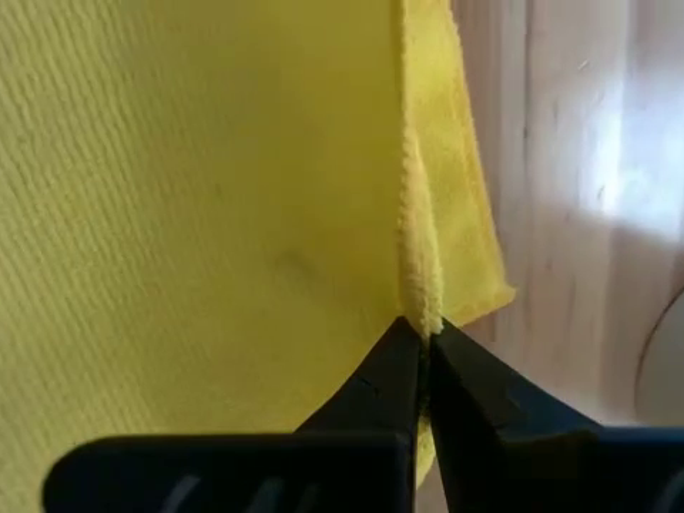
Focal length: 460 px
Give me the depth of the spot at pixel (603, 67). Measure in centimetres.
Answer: roughly 15.3 cm
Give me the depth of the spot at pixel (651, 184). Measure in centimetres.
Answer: roughly 17.8 cm
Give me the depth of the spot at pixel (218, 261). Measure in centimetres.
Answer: roughly 12.3 cm
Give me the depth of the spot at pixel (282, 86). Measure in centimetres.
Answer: roughly 11.7 cm
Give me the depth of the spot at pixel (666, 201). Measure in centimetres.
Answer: roughly 18.4 cm
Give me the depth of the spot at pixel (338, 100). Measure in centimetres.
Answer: roughly 12.2 cm
